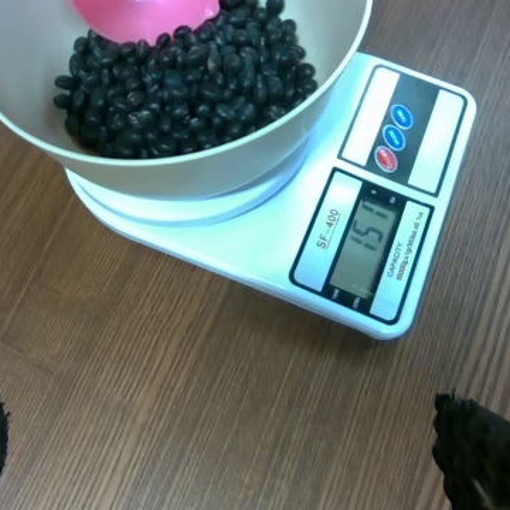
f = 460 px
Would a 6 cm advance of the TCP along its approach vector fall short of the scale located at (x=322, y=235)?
Yep.
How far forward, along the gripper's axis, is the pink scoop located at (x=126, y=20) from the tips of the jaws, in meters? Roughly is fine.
Roughly 0.19 m.
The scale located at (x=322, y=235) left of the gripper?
Nope.
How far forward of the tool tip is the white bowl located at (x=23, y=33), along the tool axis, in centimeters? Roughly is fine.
Roughly 17 cm.
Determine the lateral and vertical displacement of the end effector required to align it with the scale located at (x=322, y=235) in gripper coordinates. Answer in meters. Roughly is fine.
0.05 m right, then 0.02 m down.
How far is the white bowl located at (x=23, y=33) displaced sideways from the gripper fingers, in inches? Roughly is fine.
4 in left.
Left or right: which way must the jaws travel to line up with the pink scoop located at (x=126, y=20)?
Left.
